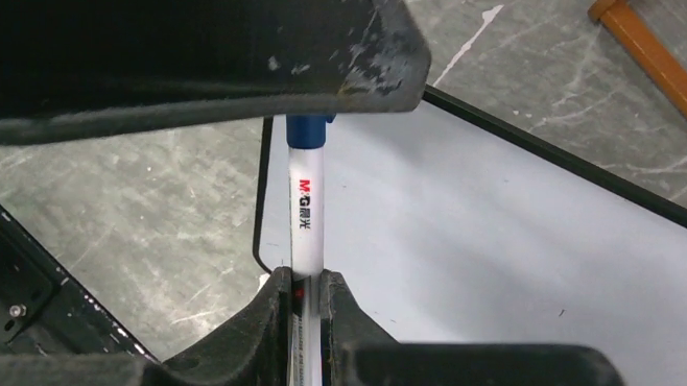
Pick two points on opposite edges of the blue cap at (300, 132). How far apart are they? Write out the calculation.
True size ≈ 1.1 cm
Endpoints: (286, 132), (325, 132)
Size in the image = 325 - 286 = 39 px
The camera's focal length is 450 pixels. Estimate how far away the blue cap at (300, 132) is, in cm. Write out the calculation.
Depth = focal length · true size / size in the image = 450 · 1.1 / 39 = 12.7 cm
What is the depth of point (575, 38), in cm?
38.5
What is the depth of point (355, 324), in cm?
9.7
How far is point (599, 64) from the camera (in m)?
0.381
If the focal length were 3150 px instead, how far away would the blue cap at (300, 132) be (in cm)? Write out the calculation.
Depth = focal length · true size / size in the image = 3150 · 1.1 / 39 = 88.8 cm
